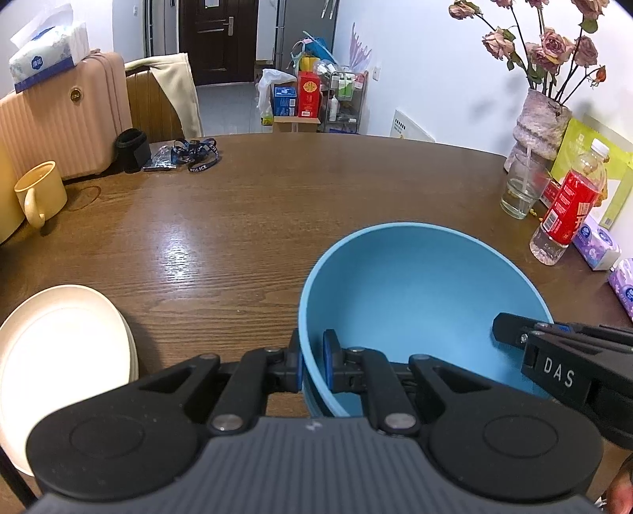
* **the cream cloth depth:** 593 millimeters
* **farthest of the point at (386, 123) and the point at (453, 141):** the point at (386, 123)
* **dist the blue bowl @ (415, 312) to the point at (350, 292):** 54 millimeters
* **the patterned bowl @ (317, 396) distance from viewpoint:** not in this picture
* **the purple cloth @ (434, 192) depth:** purple cloth not visible
